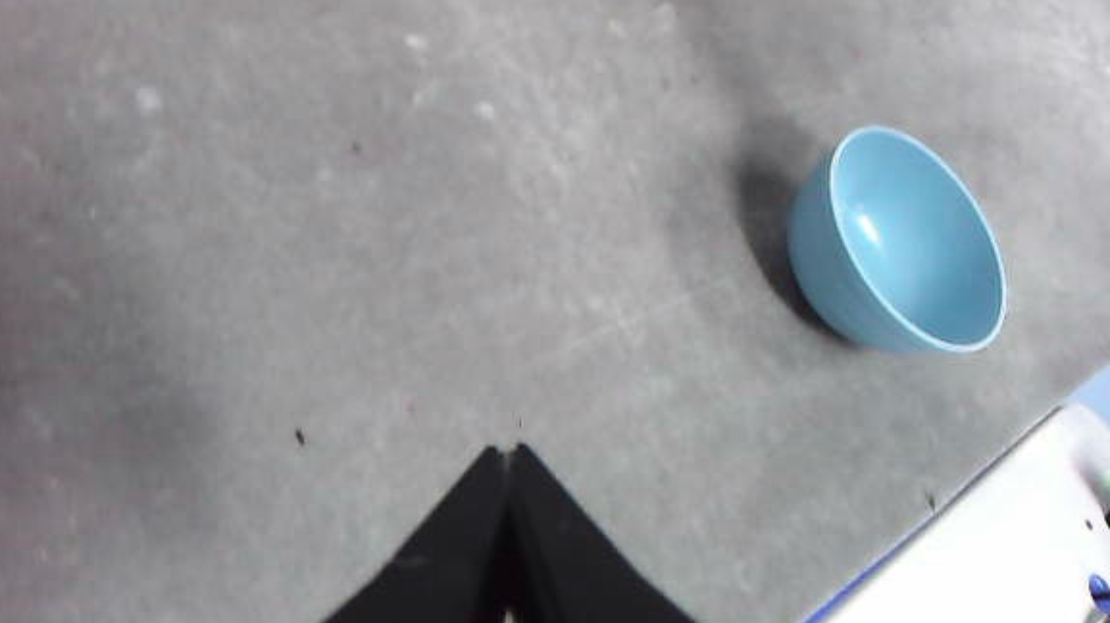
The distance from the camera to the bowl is 0.496 meters.
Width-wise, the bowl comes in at 0.117 meters.
